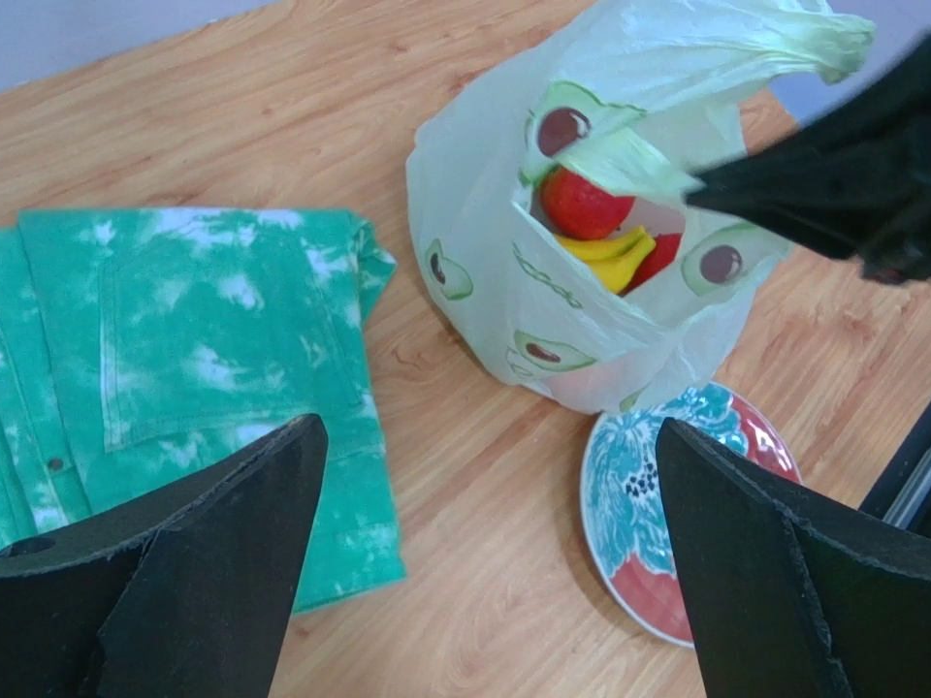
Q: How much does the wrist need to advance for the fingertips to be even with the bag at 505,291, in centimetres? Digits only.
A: 18.6
